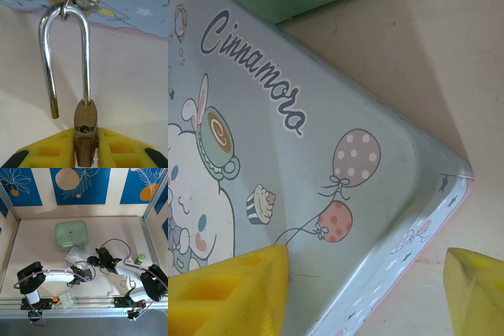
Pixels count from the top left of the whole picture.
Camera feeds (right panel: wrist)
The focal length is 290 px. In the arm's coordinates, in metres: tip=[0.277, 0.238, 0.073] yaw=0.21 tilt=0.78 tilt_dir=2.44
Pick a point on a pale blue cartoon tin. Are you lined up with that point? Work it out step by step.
Pale blue cartoon tin: pixel (276, 127)
Going straight down, the gripper lands at: (368, 261)
Offset right in the image ~ -0.027 m
Offset up in the image ~ 0.044 m
Image right, in the arm's axes = (cos(yaw), sin(yaw)) = (cos(0.21), sin(0.21)) = (0.978, 0.208)
Image up, in the arm's axes = (-sin(yaw), cos(yaw)) = (-0.208, 0.978)
Move = offset right * image right + offset up * image up = -0.027 * (0.978, 0.208) + 0.044 * (-0.208, 0.978) = (-0.036, 0.037) m
Target = tip + move = (0.277, 0.238) + (-0.036, 0.037) = (0.241, 0.275) m
Length of the move = sqrt((-0.036)**2 + 0.037**2) = 0.052 m
Lined up (within 0.02 m)? 0.052 >= 0.02, so no
